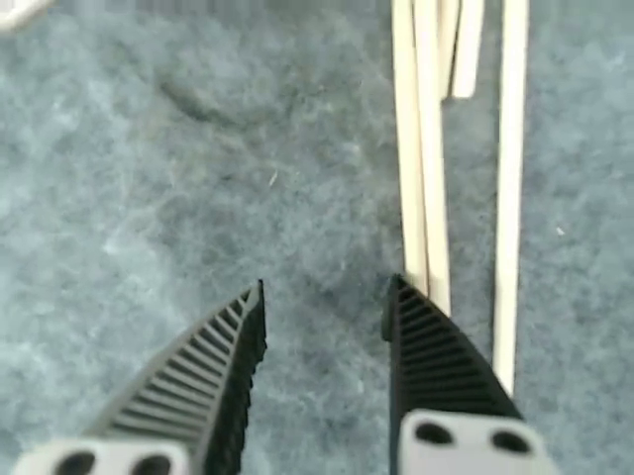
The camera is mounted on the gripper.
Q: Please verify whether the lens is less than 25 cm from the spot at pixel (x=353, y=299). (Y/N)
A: Y
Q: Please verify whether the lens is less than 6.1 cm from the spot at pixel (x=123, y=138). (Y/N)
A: N
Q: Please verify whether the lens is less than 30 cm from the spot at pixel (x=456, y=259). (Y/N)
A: Y
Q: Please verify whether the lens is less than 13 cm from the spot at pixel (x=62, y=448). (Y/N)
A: Y
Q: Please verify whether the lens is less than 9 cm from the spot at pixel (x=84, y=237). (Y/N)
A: N
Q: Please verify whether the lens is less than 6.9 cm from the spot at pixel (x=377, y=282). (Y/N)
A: N
